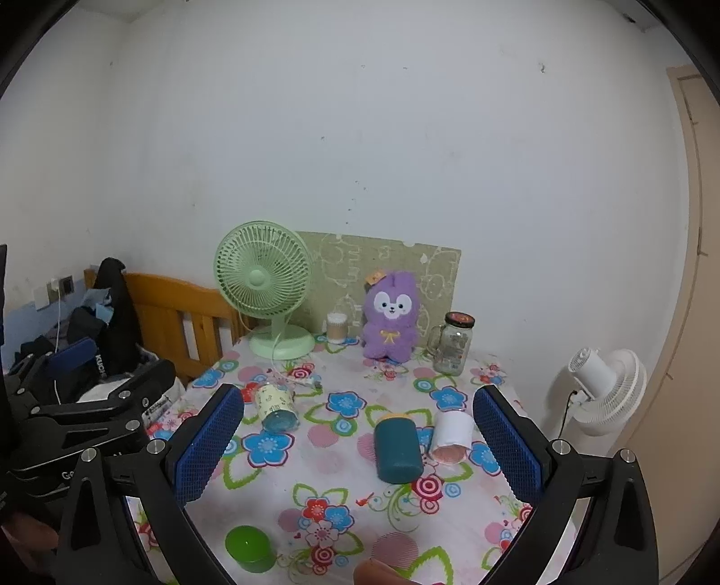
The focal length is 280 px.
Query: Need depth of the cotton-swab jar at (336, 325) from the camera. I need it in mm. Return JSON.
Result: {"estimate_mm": 731}
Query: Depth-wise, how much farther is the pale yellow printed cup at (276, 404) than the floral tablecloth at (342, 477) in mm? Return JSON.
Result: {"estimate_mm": 57}
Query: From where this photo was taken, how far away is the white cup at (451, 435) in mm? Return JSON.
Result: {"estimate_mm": 367}
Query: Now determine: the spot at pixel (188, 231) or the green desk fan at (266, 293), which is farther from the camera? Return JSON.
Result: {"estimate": "spot at pixel (188, 231)"}
